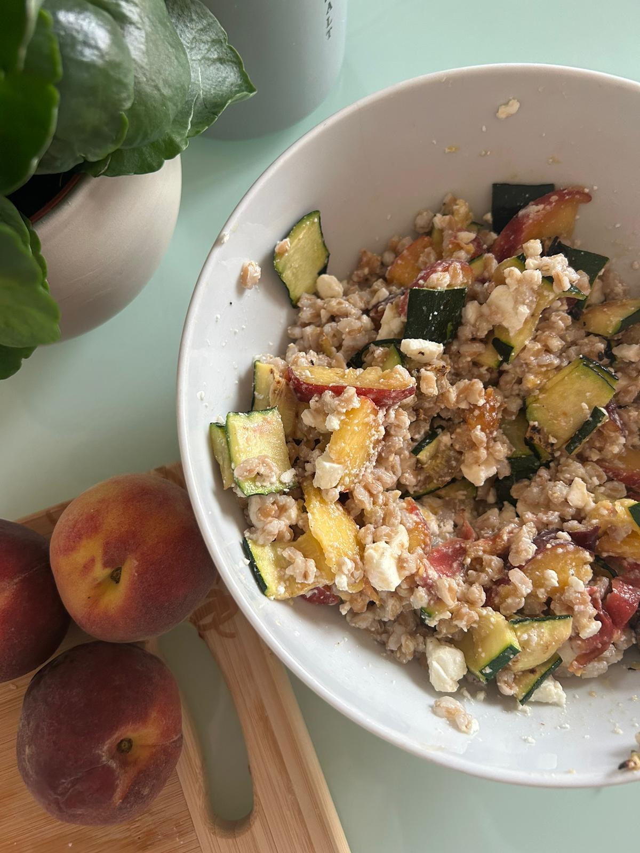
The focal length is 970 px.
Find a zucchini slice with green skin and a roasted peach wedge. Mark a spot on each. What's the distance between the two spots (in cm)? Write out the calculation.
Zucchini slice with green skin: pixel (531, 323), depth ≈ 37.6 cm
Roasted peach wedge: pixel (355, 379), depth ≈ 36.5 cm
Difference in the image plane ≈ 7.2 cm
Depth difference = 37.6 − 36.5 = 1.1 cm
Straight-line distance = √(difference in the image plane² + depth difference²) = √(7.2² + 1.1²) = 7.3 cm
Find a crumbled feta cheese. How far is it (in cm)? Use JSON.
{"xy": [385, 561], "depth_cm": 34.4}
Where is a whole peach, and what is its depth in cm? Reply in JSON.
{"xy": [100, 733], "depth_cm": 38.2}
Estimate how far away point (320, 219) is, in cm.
38.7
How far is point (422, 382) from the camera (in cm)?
36.8
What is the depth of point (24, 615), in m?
0.39
